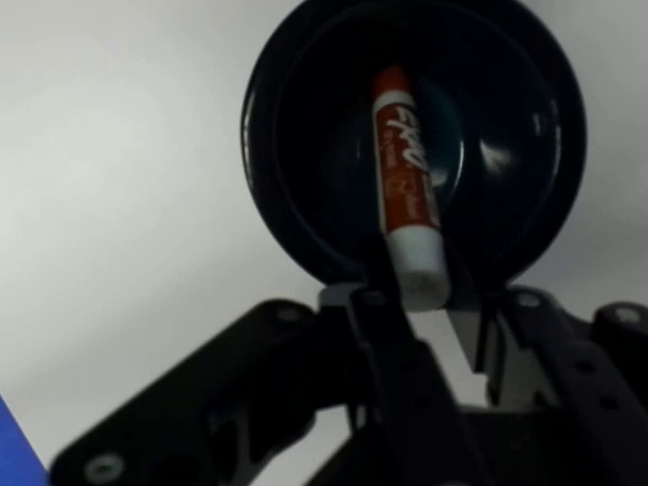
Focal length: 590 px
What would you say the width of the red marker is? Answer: roughly 0.6 in
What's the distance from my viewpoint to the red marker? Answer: roughly 6.7 in
